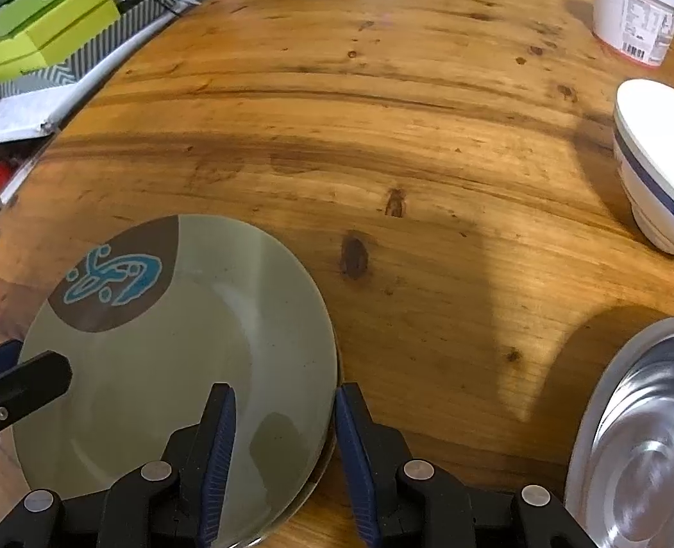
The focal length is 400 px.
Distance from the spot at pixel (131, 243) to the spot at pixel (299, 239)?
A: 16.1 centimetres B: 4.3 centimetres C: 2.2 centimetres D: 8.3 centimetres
D
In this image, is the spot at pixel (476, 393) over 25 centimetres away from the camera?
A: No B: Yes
A
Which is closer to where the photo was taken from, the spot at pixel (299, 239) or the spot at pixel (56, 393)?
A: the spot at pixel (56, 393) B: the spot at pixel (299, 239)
A
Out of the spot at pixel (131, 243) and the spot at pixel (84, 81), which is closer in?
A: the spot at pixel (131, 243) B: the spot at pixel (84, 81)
A
